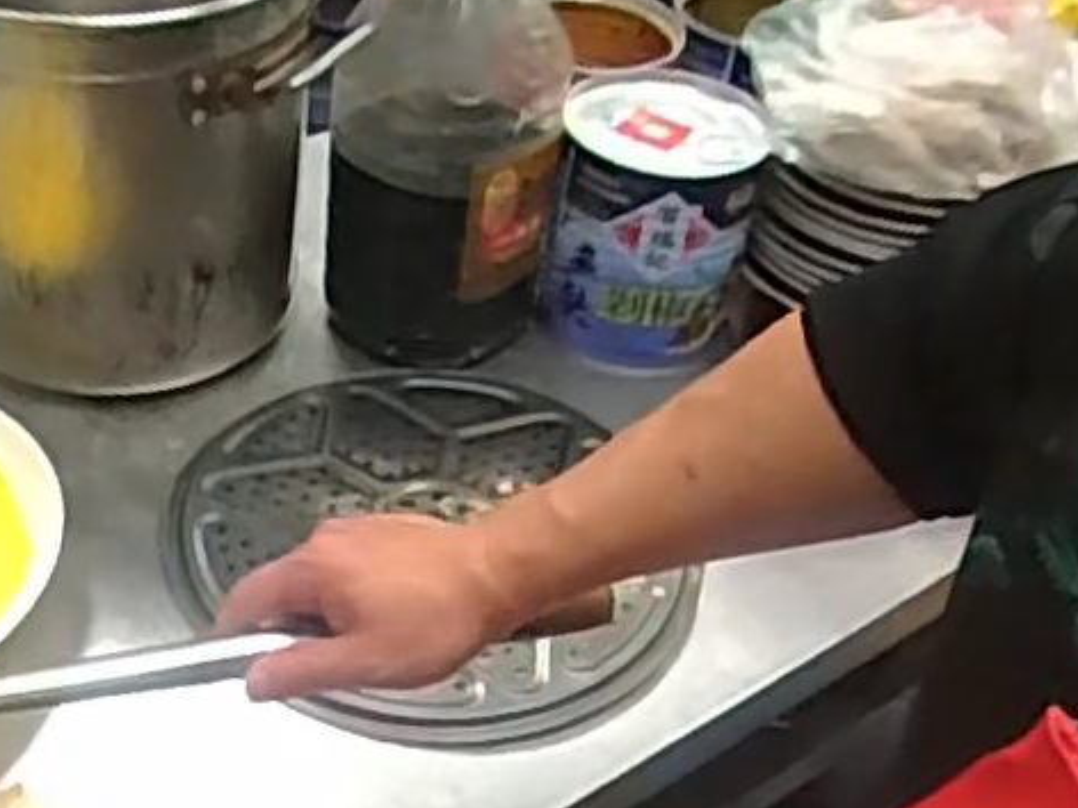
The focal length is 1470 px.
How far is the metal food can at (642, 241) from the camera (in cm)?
110.7
